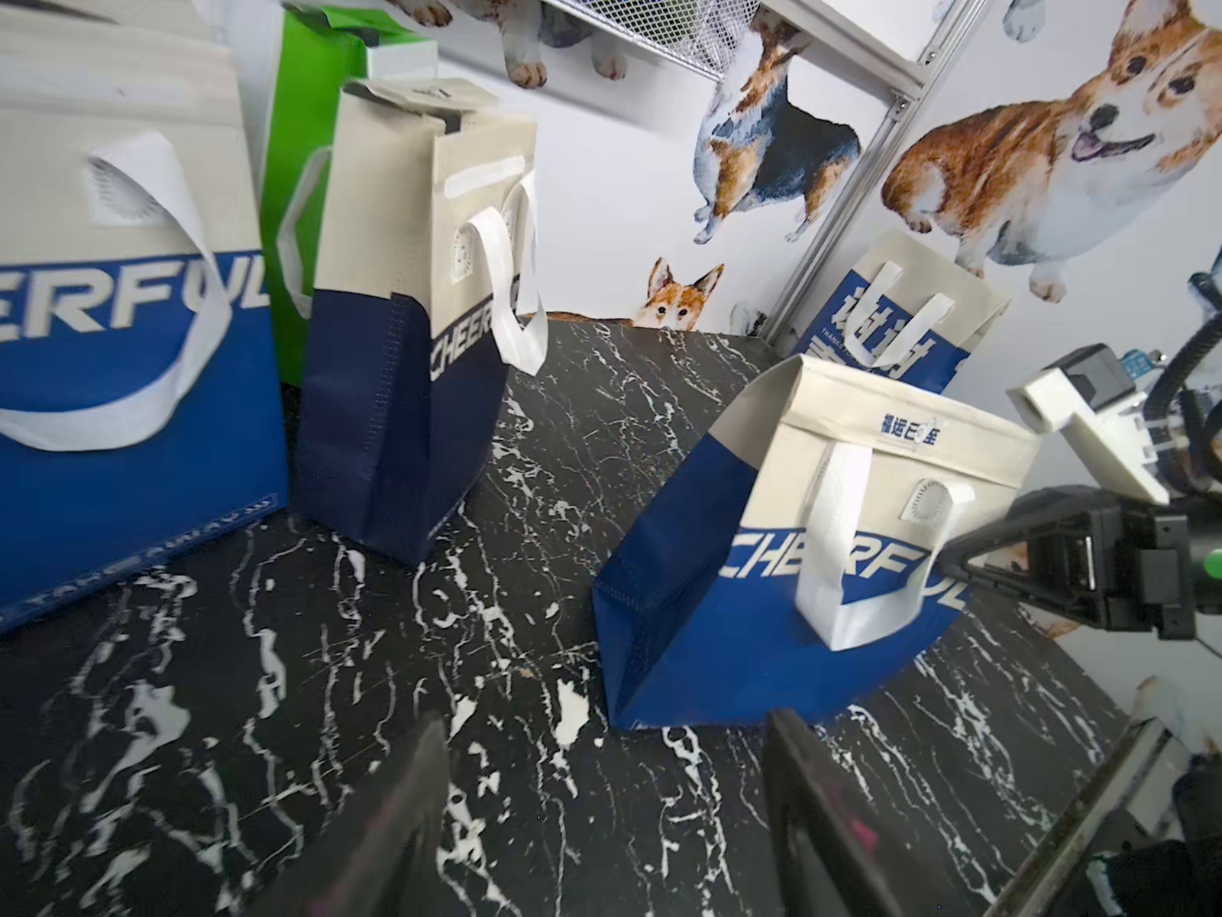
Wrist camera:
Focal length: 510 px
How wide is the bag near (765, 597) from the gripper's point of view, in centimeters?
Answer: 25.0 cm
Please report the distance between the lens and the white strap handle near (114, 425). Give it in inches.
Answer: 9.4 in
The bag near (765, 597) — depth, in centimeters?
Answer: 29.1 cm
